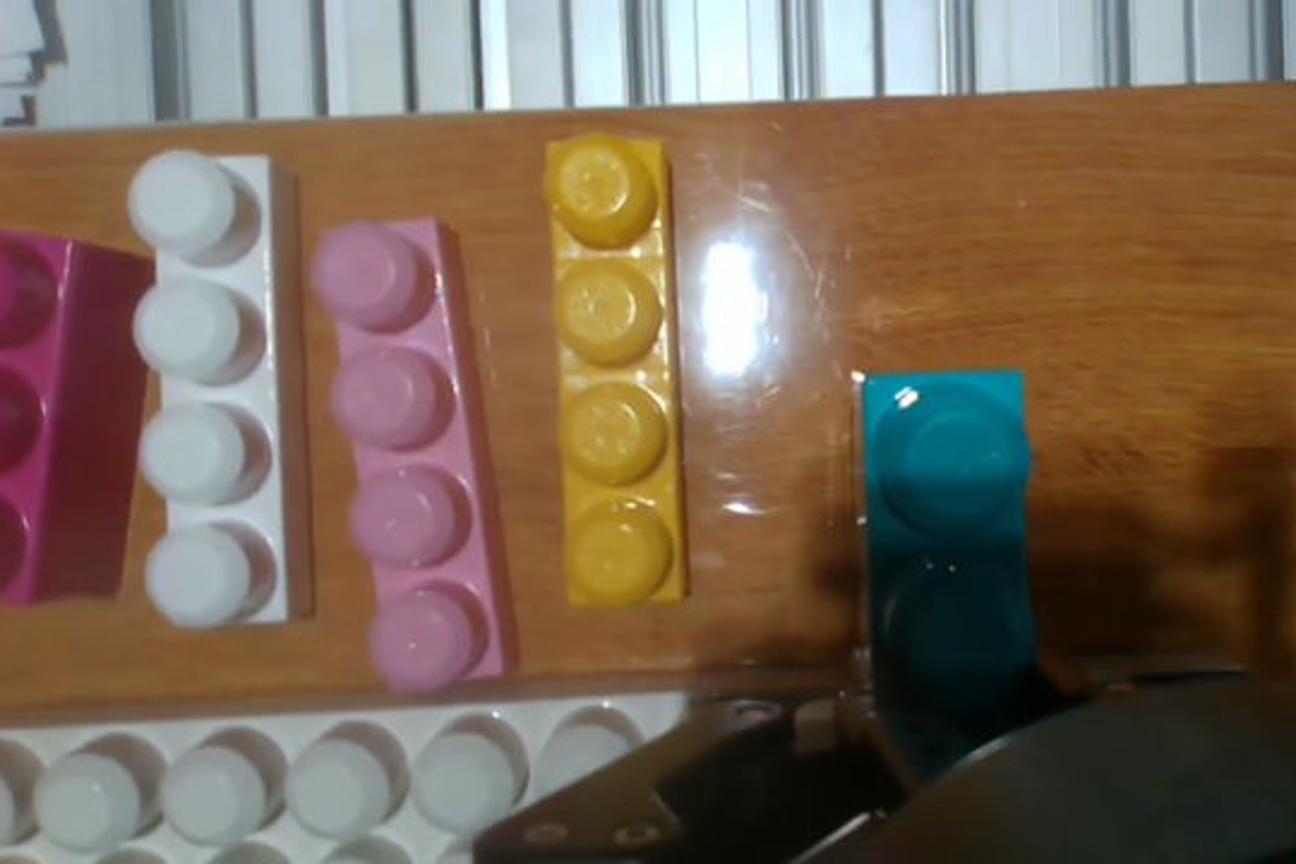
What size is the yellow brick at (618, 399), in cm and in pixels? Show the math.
Actual size ≈ 12.0 cm
Endpoints: (605, 134), (629, 604)
Size in the image = √((629 - 605)² + (604 - 134)²) = 471 px
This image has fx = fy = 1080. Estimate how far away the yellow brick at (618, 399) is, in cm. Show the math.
Distance from the camera = focal length · actual size / size in the image = 1080 · 12.0 / 471 = 27.5 cm
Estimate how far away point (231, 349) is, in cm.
27.7
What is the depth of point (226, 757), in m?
0.276
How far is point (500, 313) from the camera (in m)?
0.312
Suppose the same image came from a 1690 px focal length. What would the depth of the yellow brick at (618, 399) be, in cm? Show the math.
Distance from the camera = focal length · actual size / size in the image = 1690 · 12.0 / 471 = 43.1 cm
